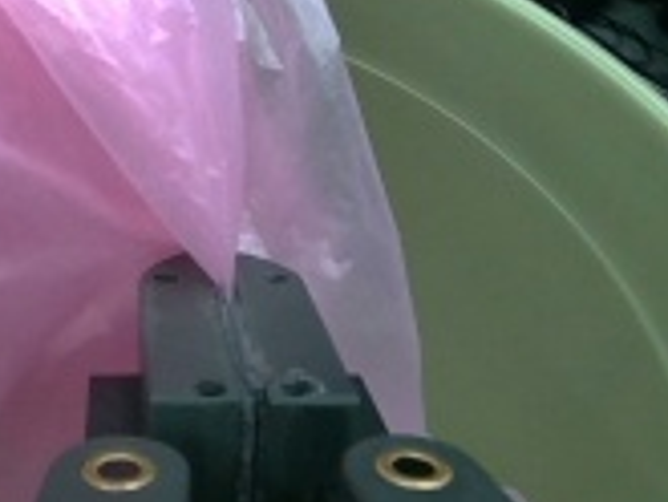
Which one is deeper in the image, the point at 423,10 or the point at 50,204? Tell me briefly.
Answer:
Probably the point at 423,10.
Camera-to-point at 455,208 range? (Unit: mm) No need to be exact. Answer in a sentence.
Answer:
The depth is 228 mm.
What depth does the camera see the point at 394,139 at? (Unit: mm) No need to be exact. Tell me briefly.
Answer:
230 mm from the camera.
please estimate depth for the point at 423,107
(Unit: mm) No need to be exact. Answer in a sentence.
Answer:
I'd say 223 mm.
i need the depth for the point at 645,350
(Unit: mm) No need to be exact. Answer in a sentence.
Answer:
It's roughly 198 mm from the lens.
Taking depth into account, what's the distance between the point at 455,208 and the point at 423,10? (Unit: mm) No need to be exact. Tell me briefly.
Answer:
49 mm or so.
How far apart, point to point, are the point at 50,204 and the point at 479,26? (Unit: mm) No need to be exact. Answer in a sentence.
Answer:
The distance is about 130 mm.
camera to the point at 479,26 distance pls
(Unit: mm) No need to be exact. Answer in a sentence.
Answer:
The camera is 210 mm from the point at 479,26.
